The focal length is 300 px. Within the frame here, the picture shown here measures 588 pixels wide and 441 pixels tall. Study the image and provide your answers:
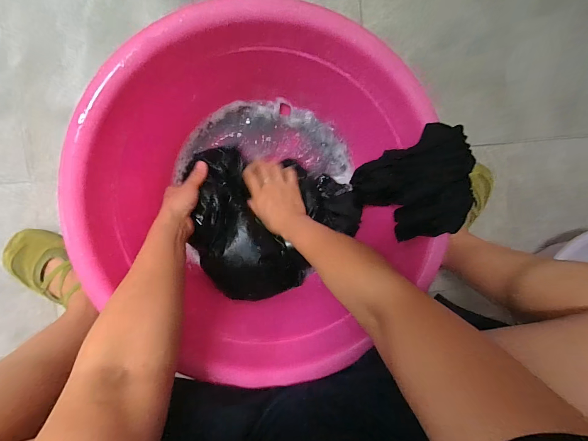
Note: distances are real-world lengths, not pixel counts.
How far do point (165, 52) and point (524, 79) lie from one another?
681 millimetres

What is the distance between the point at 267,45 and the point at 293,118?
6.61 inches

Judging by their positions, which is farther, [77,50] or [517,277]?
[77,50]

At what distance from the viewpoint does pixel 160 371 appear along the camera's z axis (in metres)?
0.28

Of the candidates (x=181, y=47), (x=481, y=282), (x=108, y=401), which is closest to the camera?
(x=108, y=401)

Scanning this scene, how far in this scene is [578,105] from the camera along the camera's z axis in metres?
0.61

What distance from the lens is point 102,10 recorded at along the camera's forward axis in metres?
0.49

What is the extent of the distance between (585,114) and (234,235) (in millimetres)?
743

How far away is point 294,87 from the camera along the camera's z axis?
0.55 m

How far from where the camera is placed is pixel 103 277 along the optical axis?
0.35 metres

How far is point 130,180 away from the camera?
407mm

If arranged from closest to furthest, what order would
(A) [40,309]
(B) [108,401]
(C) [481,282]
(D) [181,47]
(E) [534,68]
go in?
(B) [108,401] → (D) [181,47] → (C) [481,282] → (A) [40,309] → (E) [534,68]

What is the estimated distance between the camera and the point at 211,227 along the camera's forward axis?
481 mm

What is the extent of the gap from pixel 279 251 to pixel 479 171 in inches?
16.76

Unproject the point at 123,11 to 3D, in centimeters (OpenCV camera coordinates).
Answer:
(-28.5, -34.9, 50.1)

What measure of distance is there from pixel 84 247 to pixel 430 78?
0.66m

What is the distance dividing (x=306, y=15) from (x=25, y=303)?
64.0cm

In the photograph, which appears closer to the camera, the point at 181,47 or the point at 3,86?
the point at 181,47

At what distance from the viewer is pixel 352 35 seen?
36.0cm

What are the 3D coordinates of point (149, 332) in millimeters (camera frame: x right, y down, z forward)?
(-142, 110, 295)

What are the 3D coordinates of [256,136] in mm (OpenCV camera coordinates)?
(-68, -152, 548)

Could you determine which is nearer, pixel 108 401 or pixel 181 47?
pixel 108 401

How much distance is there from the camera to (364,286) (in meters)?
0.32
